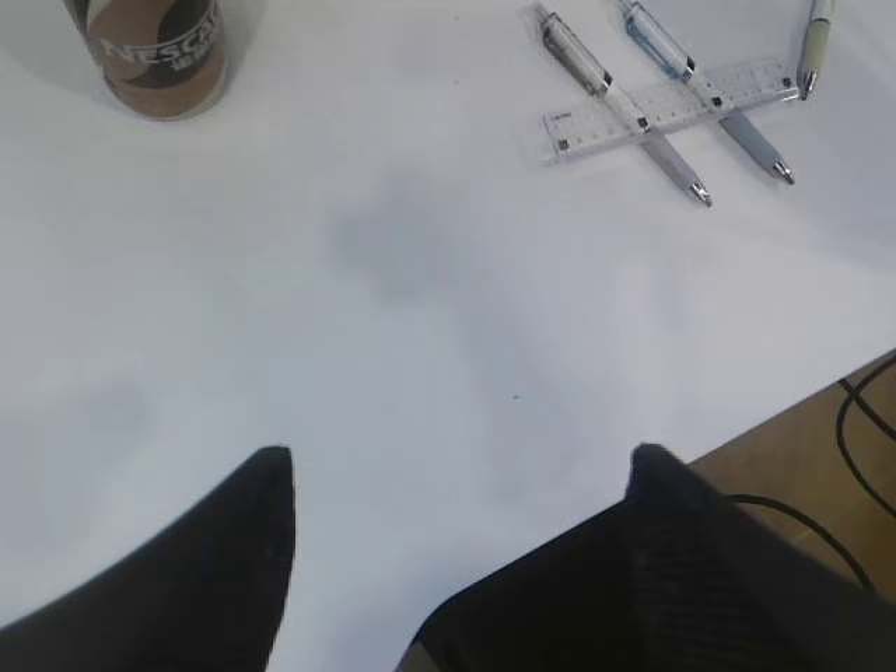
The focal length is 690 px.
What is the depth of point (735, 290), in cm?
38.8
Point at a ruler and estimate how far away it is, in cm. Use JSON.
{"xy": [672, 111], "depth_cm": 39.4}
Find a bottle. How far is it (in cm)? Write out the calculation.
Position in the image: (154, 56)
Edge pixels: (94, 60), (227, 60)
Span in pixels = 227 − 94 = 133 px
Actual span ≈ 5.6 cm
Distance from the camera = focal length × actual span / span in pixels = 690 × 5.6 / 133 = 29.1 cm
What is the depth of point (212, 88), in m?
0.326
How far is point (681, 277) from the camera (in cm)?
38.2
